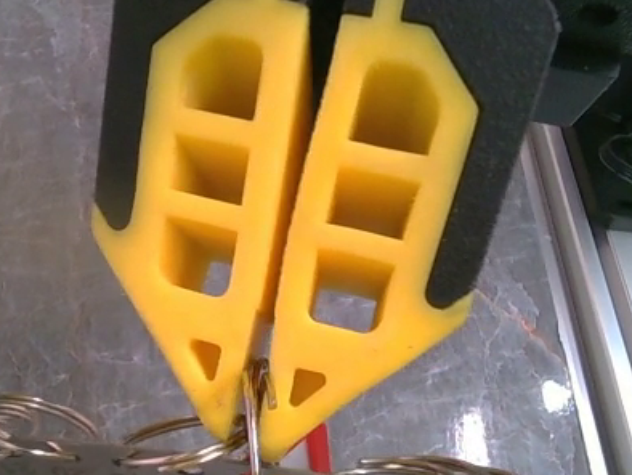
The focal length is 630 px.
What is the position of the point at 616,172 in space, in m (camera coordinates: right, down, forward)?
(0.163, -0.035, 0.364)

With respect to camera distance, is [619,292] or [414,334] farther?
[619,292]

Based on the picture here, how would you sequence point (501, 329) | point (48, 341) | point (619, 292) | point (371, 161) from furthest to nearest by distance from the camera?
point (619, 292) → point (501, 329) → point (48, 341) → point (371, 161)

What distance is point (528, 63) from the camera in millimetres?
81

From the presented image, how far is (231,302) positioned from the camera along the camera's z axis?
8.9cm

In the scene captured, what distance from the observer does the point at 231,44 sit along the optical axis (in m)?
0.09

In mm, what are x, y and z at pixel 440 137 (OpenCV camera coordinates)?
(16, -13, 83)

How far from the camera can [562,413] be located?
0.28 metres

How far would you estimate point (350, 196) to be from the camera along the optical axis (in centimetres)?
9.1

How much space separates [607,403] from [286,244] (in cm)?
24.2

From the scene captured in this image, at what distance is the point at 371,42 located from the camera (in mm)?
82

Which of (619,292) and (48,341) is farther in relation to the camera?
(619,292)

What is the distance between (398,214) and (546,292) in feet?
0.81

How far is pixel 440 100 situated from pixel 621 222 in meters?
0.30

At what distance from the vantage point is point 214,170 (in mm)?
95

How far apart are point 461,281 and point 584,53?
2.44 inches

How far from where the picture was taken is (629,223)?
0.35 meters

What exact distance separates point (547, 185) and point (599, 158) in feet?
0.11

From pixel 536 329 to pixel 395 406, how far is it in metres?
0.08

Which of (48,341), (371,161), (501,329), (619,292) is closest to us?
(371,161)

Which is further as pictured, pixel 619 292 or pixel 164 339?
pixel 619 292

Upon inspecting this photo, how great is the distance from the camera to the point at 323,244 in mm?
86

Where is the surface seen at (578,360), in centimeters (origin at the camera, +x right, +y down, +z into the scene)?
(11.8, 5.6, 29.5)
